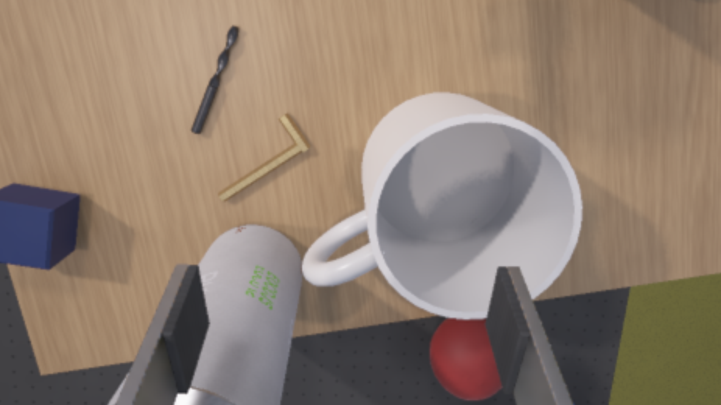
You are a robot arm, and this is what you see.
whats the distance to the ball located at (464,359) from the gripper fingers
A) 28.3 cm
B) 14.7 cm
B) 14.7 cm
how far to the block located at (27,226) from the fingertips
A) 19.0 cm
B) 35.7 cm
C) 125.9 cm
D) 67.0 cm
A) 19.0 cm
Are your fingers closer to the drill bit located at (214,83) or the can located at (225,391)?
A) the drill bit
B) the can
B) the can
